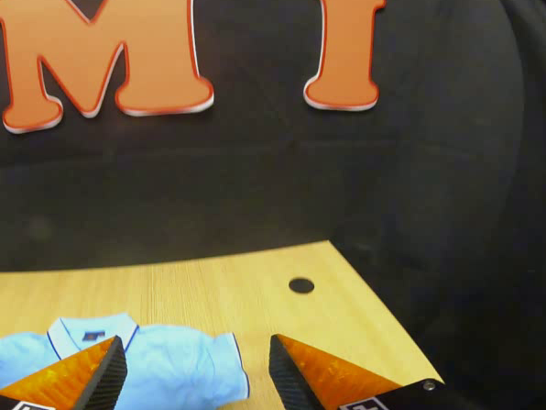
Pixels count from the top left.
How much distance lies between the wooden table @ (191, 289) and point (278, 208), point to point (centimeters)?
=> ~25.2 centimeters
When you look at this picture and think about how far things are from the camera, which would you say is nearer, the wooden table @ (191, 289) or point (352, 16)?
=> point (352, 16)
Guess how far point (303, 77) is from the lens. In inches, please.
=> ~17.3 inches
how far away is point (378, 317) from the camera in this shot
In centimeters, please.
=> ~48.1 centimeters
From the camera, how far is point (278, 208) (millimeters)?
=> ~589 millimeters
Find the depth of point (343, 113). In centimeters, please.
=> ~49.9 centimeters
